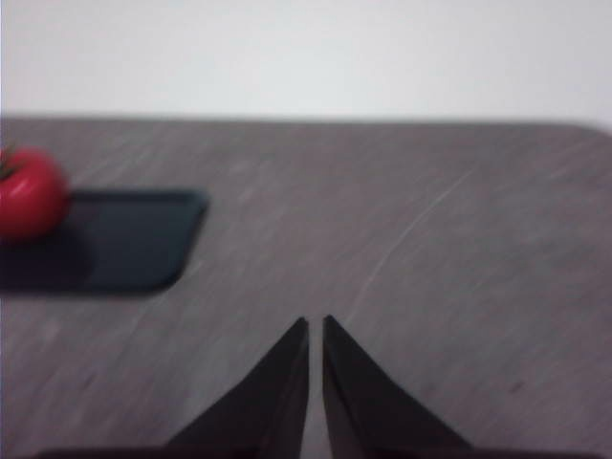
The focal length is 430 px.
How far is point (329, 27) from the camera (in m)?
0.649
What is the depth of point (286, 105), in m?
0.708
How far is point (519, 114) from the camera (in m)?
0.717
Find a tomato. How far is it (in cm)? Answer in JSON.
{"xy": [34, 201], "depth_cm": 34.4}
